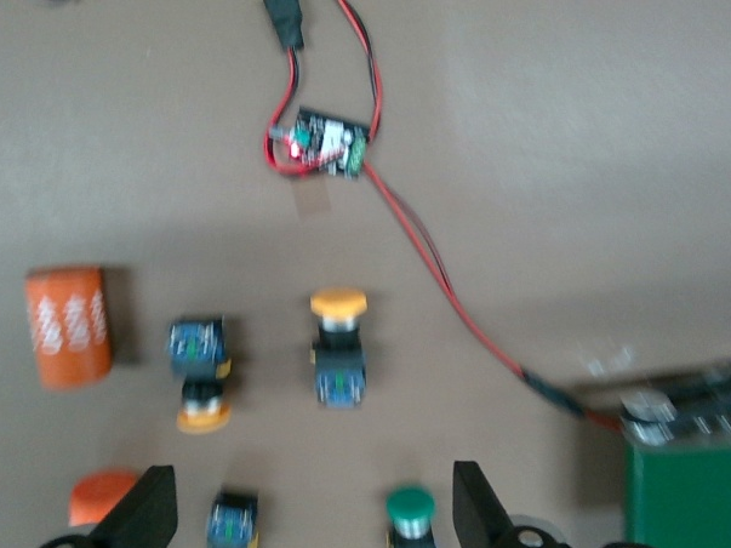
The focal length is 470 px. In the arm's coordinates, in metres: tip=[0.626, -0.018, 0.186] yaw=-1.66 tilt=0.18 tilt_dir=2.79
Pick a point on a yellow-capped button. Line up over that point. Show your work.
Yellow-capped button: at (338, 303)
Spot straight below the gripper: (342, 326)
Error right in the image ~ -0.002 m
Error up in the image ~ 0.016 m
Image right, in the arm's axes = (cos(yaw), sin(yaw)) = (cos(-1.66), sin(-1.66)) = (-0.089, -0.996)
Image up, in the arm's axes = (-sin(yaw), cos(yaw)) = (0.996, -0.089)
Move = error right * image right + error up * image up = -0.002 * (-0.089, -0.996) + 0.016 * (0.996, -0.089) = (0.016, 0.001) m
Target = tip + move = (0.626, -0.018) + (0.016, 0.001) = (0.642, -0.017) m
Length of the move = sqrt(0.016**2 + 0.001**2) = 0.016 m
Lined up to begin with (within 0.02 m)? 0.016 < 0.02, so yes
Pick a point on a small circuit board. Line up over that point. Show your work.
Small circuit board: at (327, 142)
Spot straight below the gripper: (342, 326)
Error right in the image ~ -0.008 m
Error up in the image ~ 0.121 m
Image right, in the arm's axes = (cos(yaw), sin(yaw)) = (cos(-1.66), sin(-1.66)) = (-0.089, -0.996)
Image up, in the arm's axes = (-sin(yaw), cos(yaw)) = (0.996, -0.089)
Move = error right * image right + error up * image up = -0.008 * (-0.089, -0.996) + 0.121 * (0.996, -0.089) = (0.121, -0.003) m
Target = tip + move = (0.626, -0.018) + (0.121, -0.003) = (0.747, -0.021) m
Length of the move = sqrt(0.121**2 + (-0.003)**2) = 0.121 m
Lined up to begin with (within 0.02 m)? 0.121 >= 0.02, so no
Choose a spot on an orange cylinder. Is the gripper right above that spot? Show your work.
Orange cylinder: at (67, 309)
Spot straight below the gripper: (342, 326)
Error right in the image ~ -0.186 m
Error up in the image ~ 0.016 m
Image right, in the arm's axes = (cos(yaw), sin(yaw)) = (cos(-1.66), sin(-1.66)) = (-0.089, -0.996)
Image up, in the arm's axes = (-sin(yaw), cos(yaw)) = (0.996, -0.089)
Move = error right * image right + error up * image up = -0.186 * (-0.089, -0.996) + 0.016 * (0.996, -0.089) = (0.032, 0.184) m
Target = tip + move = (0.626, -0.018) + (0.032, 0.184) = (0.658, 0.166) m
Length of the move = sqrt(0.032**2 + 0.184**2) = 0.187 m
Lined up (within 0.02 m)? 0.187 >= 0.02, so no
